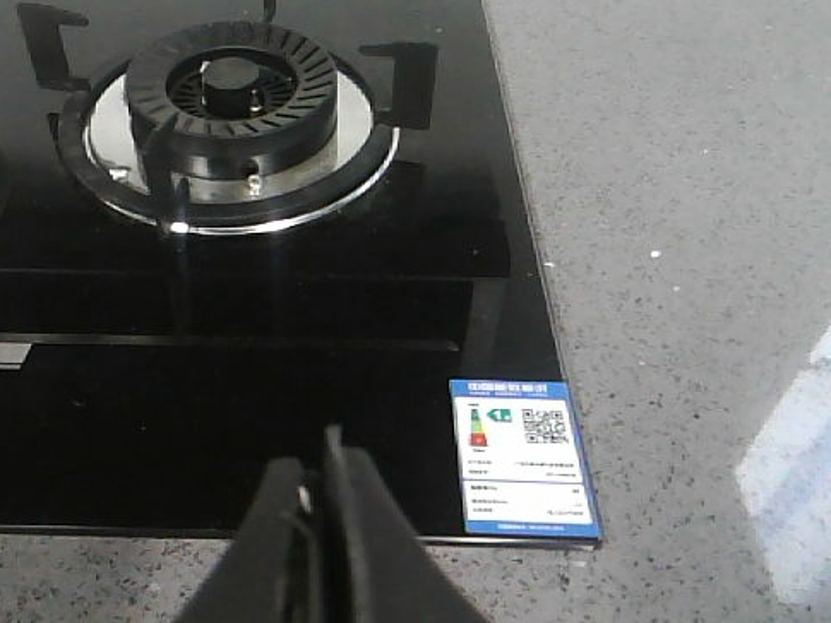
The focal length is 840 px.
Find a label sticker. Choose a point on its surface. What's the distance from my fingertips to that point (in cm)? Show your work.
Where the fingertips would meet: at (326, 521), depth ≈ 11.7 cm
Label sticker: at (525, 480), depth ≈ 30.7 cm
Forward = object depth - fingertip depth = 30.7 - 11.7 = 19.0 cm
Right of the fingertips ≈ 7.7 cm
Down from the fingertips ≈ 3.7 cm
Straight-line distance = √(forward² + right² + down²) = √(19.0² + 7.7² + 3.7²) = 20.8 cm
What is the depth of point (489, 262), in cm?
38.5
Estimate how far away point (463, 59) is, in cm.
50.8
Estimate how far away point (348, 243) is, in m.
0.394
